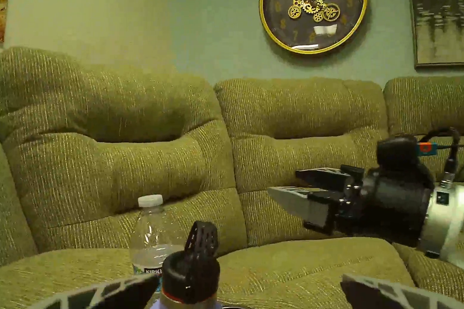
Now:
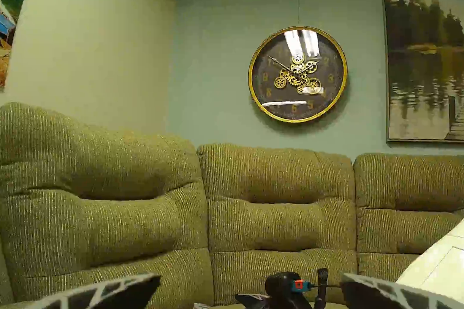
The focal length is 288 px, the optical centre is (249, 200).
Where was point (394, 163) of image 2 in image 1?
[427, 86]
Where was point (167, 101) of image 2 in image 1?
[174, 47]
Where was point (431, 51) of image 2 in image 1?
out of view
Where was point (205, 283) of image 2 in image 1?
[237, 224]
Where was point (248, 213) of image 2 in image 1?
[275, 149]
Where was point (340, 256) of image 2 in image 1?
hidden
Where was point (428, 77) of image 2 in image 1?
out of view
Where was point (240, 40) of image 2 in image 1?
out of view
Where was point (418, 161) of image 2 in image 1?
[453, 82]
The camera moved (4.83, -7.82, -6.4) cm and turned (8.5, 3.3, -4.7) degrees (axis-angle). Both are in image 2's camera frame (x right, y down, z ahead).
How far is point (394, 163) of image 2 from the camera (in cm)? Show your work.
In image 1: (427, 86)
Lens distortion: too large to triangulate
Estimated depth ≈ 126.0 cm
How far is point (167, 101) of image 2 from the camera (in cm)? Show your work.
In image 1: (174, 47)
Lens distortion: too large to triangulate
Estimated depth ≈ 200.4 cm
